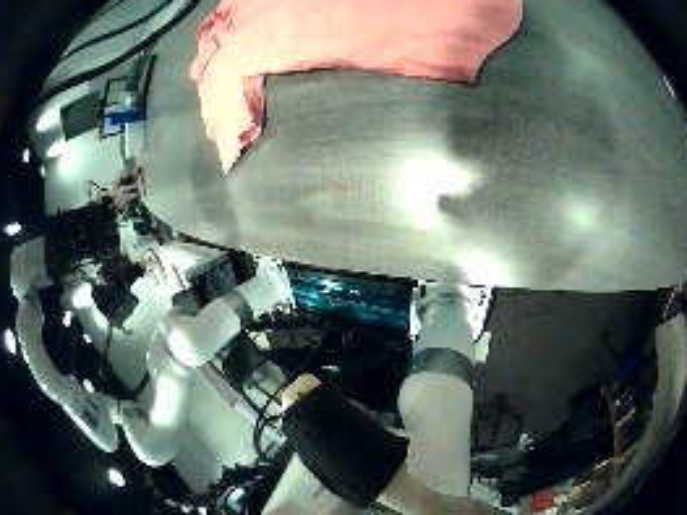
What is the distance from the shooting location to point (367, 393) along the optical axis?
13.64 inches

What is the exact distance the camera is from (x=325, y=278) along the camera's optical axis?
1.518ft

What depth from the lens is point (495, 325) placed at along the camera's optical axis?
949 millimetres

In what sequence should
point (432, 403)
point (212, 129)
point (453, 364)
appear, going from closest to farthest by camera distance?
point (432, 403)
point (453, 364)
point (212, 129)

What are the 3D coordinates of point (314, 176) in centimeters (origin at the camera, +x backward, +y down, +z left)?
(-27.0, -11.6, 4.2)

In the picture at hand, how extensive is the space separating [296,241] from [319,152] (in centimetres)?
15.2

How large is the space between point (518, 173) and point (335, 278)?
1.263 ft

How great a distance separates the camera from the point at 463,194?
0.188 metres

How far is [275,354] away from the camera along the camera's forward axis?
47.3 cm

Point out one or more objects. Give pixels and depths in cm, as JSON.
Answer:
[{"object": "table", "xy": [495, 186], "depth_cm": 16.7}]

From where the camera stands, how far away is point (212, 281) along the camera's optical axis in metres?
1.426

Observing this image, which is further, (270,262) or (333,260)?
(270,262)

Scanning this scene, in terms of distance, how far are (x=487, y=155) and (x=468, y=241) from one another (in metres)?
0.099

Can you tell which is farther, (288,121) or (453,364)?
(288,121)

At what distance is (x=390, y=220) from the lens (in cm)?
24.2

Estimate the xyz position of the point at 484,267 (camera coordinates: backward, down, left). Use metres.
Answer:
(-0.203, 0.012, -0.170)

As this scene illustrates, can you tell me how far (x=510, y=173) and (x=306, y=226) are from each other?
28.4 centimetres

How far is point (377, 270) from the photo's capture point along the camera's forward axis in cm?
28.0
